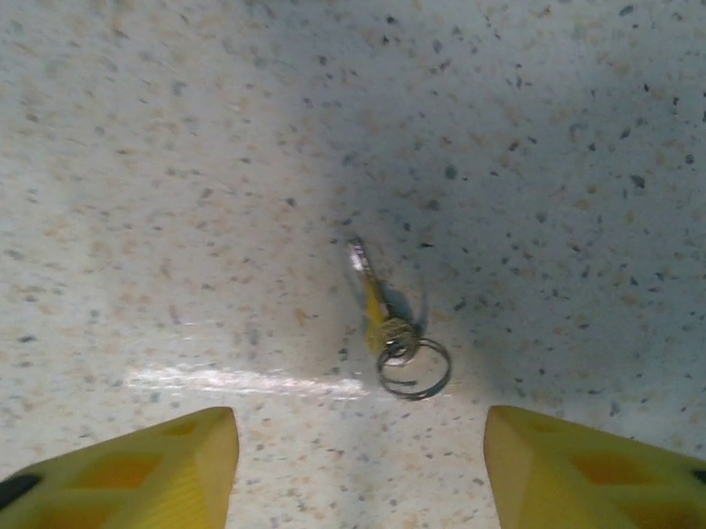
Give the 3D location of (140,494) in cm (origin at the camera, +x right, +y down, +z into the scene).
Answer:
(-3.0, 3.2, 6.0)

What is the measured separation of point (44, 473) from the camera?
0.066 metres

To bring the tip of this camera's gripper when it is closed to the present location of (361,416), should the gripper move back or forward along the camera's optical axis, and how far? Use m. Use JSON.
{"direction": "forward", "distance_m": 0.043}

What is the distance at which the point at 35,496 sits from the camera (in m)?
0.060

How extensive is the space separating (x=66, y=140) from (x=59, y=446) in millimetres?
105

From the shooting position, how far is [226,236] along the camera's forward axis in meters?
0.131

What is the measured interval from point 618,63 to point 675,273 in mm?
59

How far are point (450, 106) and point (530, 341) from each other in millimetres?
71

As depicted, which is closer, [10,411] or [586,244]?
[586,244]

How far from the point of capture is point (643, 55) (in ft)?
0.364

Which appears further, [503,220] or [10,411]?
[10,411]

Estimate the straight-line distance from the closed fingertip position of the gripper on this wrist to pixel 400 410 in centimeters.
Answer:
4.4

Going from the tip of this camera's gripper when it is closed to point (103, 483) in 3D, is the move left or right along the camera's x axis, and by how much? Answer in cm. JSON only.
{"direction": "left", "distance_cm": 4.3}

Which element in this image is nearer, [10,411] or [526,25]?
[526,25]

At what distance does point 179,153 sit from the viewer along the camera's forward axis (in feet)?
0.421

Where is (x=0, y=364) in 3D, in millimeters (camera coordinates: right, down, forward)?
(-122, 33, 147)

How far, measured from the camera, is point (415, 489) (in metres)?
0.138

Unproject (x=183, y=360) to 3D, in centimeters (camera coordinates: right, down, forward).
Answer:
(-5.5, 3.0, 13.9)

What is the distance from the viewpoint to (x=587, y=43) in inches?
4.41

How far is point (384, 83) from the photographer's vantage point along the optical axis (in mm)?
119

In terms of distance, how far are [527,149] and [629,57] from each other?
3.4 cm

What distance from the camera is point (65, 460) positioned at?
0.228 feet

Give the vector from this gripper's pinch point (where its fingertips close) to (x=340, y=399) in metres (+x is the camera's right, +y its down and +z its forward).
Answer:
(-0.006, 0.006, 0.043)

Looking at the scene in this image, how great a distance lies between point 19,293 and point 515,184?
6.32 inches

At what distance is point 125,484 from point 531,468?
0.069m
